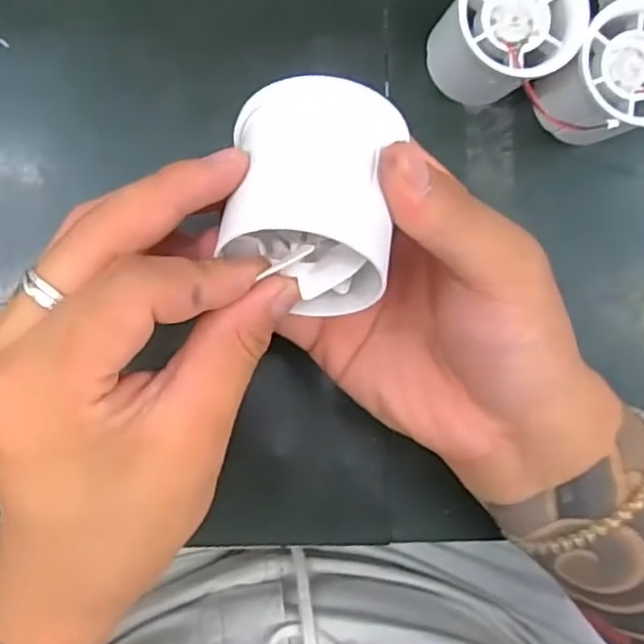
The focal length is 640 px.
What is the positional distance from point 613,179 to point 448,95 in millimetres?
97

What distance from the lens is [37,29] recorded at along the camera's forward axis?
0.291 metres

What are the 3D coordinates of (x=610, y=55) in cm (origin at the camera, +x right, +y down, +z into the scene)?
(12.6, -11.9, 28.9)

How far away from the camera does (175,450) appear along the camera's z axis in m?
0.174

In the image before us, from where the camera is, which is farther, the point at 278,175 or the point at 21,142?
the point at 21,142

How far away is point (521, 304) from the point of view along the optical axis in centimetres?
20.7

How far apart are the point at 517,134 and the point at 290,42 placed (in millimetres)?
125

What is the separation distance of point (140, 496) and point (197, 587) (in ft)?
0.855

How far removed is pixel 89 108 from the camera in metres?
0.297

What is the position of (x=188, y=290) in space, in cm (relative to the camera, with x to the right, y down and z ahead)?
(-3.5, -0.8, 16.4)

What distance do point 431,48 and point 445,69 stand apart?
13 millimetres

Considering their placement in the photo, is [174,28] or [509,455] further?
[174,28]

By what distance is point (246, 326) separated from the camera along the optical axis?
18.4cm

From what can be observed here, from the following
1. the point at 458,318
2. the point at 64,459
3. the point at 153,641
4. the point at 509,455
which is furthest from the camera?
the point at 153,641

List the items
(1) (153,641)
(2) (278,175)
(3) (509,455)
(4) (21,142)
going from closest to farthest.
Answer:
(2) (278,175)
(3) (509,455)
(4) (21,142)
(1) (153,641)

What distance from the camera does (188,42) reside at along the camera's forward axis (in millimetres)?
306

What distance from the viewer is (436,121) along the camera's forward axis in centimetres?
31.9

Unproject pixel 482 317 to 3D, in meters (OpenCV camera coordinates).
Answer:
(0.050, -0.002, 0.210)

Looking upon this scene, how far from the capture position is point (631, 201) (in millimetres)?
346

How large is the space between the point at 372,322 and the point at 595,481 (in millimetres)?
99

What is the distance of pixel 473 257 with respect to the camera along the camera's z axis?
0.197m

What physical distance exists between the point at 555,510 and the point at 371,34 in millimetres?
232

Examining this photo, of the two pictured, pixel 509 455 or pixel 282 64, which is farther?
pixel 282 64
